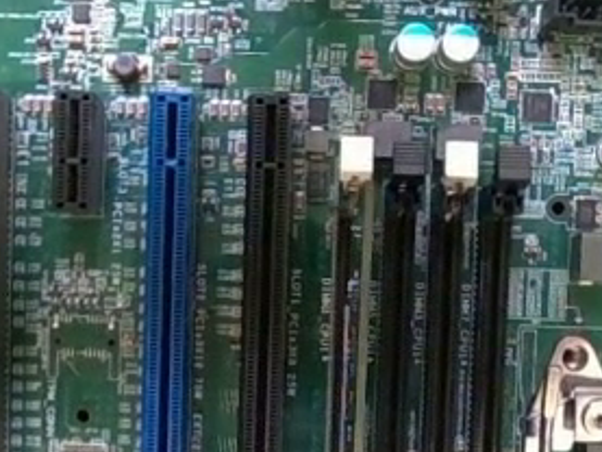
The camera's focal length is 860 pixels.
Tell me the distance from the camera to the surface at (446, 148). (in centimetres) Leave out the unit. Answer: 17.2
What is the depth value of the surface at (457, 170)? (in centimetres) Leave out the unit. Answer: 17.0
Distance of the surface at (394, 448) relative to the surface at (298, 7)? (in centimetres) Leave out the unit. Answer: 9.8
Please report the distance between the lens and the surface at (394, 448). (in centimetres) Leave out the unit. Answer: 18.2
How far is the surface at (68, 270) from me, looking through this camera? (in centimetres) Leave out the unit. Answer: 18.8
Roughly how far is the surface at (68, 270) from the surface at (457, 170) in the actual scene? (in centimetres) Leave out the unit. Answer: 8.6
